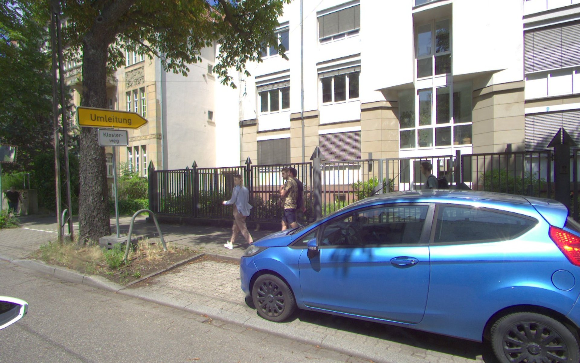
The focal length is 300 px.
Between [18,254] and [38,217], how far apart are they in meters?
10.1

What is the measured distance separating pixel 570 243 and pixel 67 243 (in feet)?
28.3

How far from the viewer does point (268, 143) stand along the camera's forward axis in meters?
16.4

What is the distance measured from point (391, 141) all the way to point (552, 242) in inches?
457

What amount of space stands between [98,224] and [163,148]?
51.4ft

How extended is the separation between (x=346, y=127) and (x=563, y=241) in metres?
12.2

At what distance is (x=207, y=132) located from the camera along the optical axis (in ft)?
82.2

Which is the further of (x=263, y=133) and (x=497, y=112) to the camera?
(x=263, y=133)

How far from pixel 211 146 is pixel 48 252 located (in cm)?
1949

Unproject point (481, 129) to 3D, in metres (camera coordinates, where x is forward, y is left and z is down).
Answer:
(11.83, -7.60, -2.19)

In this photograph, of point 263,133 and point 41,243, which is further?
point 263,133

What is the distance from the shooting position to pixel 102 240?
6258mm

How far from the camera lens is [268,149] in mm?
16419

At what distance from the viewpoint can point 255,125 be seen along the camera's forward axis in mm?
16723

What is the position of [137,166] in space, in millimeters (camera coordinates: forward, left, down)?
(22189, 11429, -1453)

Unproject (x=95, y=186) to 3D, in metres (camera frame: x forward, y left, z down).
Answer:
(6.64, 4.36, -0.01)

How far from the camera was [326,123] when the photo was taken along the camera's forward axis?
1463 centimetres

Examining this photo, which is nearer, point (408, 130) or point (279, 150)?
point (408, 130)

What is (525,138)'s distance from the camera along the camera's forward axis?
35.8ft

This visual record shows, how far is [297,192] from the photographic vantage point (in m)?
6.67

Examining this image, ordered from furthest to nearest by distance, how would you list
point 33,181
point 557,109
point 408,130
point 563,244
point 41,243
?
point 33,181 > point 408,130 > point 557,109 > point 41,243 > point 563,244

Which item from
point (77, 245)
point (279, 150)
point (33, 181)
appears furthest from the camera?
point (33, 181)

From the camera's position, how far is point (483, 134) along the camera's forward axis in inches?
462
